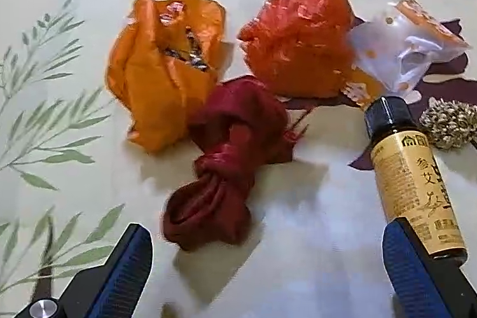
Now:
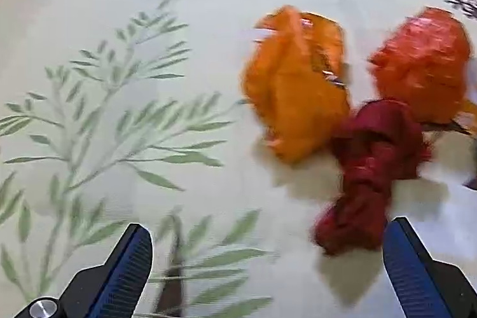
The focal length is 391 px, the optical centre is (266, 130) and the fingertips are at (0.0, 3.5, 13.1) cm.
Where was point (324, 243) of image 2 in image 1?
[172, 239]
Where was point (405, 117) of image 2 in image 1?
[261, 96]
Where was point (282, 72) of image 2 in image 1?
[133, 62]
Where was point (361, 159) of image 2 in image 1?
[218, 146]
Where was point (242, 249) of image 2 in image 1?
[104, 246]
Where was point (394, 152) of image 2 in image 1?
[253, 136]
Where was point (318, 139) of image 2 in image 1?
[177, 128]
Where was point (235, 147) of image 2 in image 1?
[109, 141]
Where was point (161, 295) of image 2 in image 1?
[33, 294]
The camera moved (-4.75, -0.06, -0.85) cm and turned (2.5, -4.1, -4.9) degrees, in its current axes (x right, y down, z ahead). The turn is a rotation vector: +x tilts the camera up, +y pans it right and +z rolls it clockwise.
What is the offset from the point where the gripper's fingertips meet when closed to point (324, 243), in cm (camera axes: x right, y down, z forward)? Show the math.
Match in image 1: (172, 239)
Lens distortion: small
Without the rotation = (172, 239) rotated by (-2.5, 4.1, 4.9) degrees = (191, 249)
Disparity in x = 191 − 324 = -133 px
Pixels from centre = 191 − 266 = -75 px
Depth = (focal length × move right − pixels from centre × move ahead) ÷ disparity = (391 × (-4.75) − (-75) × (-0.85)) ÷ (-133) = (-1857.25 − 63.75) ÷ (-133) = -1921 ÷ (-133) = 14.4 cm
Right of the camera ≈ 2.2 cm
Down from the camera ≈ 4.3 cm
Offset = (right, down, depth) − fingertips = (2.2, 4.3, 14.4) − (0.0, 3.5, 13.1) = (2.2, 0.8, 1.3) cm
Between the fingers? maybe
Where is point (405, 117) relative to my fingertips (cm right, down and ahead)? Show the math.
Match in image 1: (261, 96)
Lens distortion: small
Without the rotation = (261, 96) rotated by (-2.5, 4.1, 4.9) degrees = (291, 114)
Disparity in x = 291 − 405 = -114 px
Pixels from centre = 291 − 266 = 25 px
Depth = (focal length × move right − pixels from centre × move ahead) ÷ disparity = (391 × (-4.75) − 25 × (-0.85)) ÷ (-114) = (-1857.25 − (-21.25)) ÷ (-114) = -1836 ÷ (-114) = 16.1 cm
Right of the camera ≈ 6.0 cm
Down from the camera ≈ -0.6 cm
Offset = (right, down, depth) − fingertips = (6.0, -0.6, 16.1) − (0.0, 3.5, 13.1) = (6.0, -4.1, 3.0) cm
Between the fingers? no
